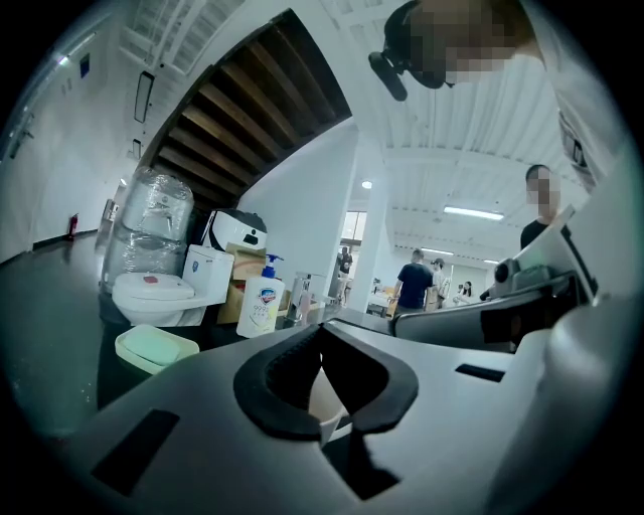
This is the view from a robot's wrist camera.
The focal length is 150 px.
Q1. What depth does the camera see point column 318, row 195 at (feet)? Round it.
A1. 5 ft

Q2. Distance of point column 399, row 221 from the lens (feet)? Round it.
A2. 13 ft

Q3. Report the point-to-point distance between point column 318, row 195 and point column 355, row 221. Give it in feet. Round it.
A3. 9 ft

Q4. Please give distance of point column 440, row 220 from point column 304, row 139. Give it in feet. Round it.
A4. 10 ft

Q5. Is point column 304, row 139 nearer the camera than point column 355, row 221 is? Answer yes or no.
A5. yes

